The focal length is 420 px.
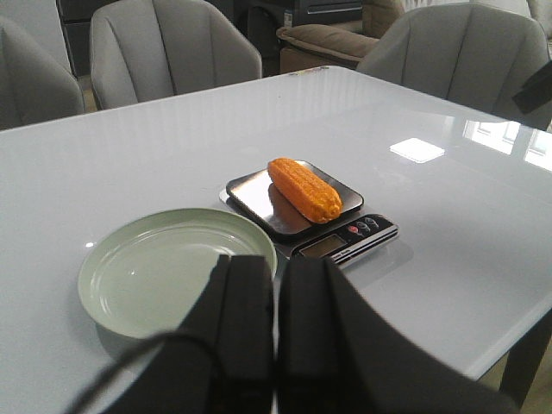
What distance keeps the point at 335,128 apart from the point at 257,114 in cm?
16.7

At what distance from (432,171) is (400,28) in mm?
602

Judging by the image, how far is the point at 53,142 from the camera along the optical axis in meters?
0.74

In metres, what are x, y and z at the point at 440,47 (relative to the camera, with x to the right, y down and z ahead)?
(0.428, -0.369, 1.117)

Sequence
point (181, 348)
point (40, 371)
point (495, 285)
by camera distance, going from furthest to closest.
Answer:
point (495, 285)
point (40, 371)
point (181, 348)

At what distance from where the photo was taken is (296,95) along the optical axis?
97.3 centimetres

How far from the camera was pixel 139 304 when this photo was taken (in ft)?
1.37

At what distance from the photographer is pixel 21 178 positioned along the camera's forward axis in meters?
0.64

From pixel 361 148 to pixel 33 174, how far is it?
0.53 meters

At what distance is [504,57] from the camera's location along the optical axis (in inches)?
41.52

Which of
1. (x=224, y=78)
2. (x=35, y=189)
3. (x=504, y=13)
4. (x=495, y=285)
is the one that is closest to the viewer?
(x=495, y=285)

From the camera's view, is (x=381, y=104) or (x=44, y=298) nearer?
(x=44, y=298)

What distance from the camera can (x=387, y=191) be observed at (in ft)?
2.05

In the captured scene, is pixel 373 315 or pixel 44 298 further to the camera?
pixel 44 298

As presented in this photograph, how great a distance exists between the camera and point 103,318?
38.9cm

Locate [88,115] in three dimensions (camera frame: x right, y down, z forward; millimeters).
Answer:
(-376, -145, 850)

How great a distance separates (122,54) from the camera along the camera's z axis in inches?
44.24

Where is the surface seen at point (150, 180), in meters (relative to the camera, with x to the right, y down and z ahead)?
(-0.190, -0.011, 0.639)

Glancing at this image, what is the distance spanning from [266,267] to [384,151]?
663mm

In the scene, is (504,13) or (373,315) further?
(504,13)

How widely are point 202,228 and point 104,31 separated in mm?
803

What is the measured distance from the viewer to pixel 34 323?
404 mm

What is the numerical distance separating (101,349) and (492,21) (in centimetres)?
110.8
